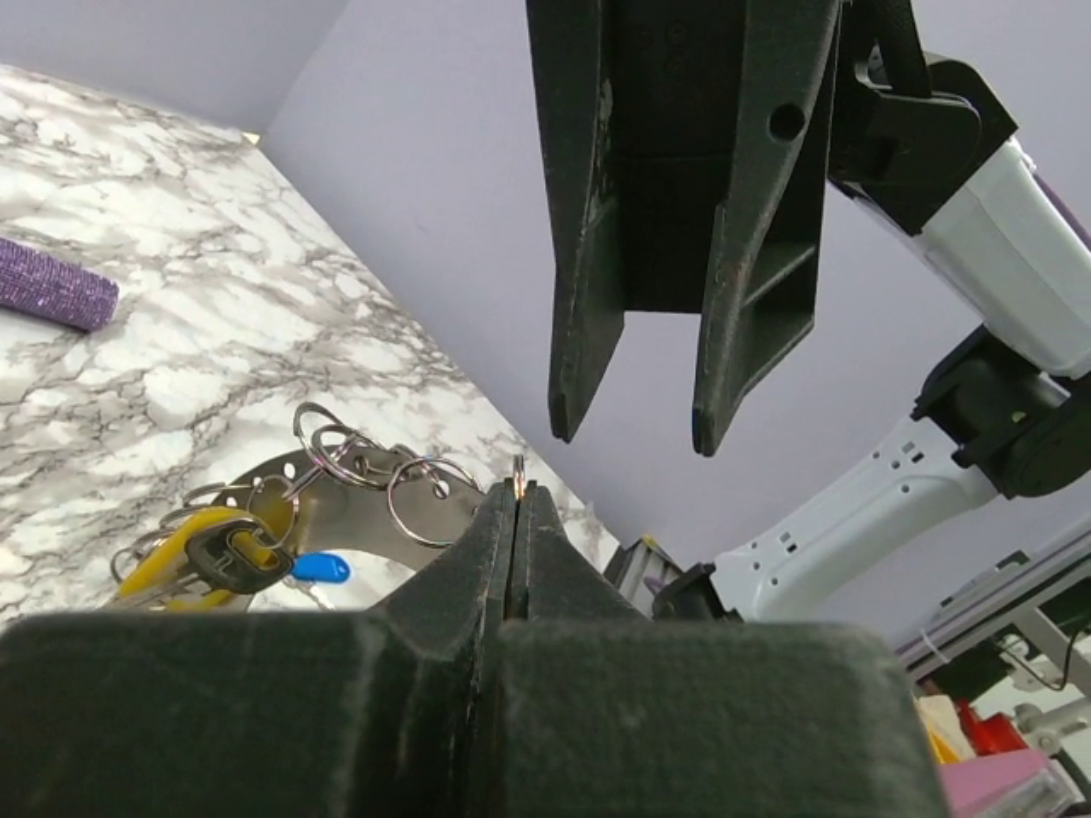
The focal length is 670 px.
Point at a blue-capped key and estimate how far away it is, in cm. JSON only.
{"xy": [316, 566], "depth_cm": 43.8}
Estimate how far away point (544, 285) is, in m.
0.83
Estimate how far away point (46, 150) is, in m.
0.54
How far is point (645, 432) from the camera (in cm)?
82.7
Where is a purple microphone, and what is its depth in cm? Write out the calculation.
Pixel: (46, 288)
Opposite edges: (41, 317), (62, 261)
Apparent size = sqrt((62 - 41)^2 + (317 - 261)^2) = 60 px
True size: about 3.7 cm
Distance = focal length * true size / apparent size = 670 * 3.7 / 60 = 41.3 cm
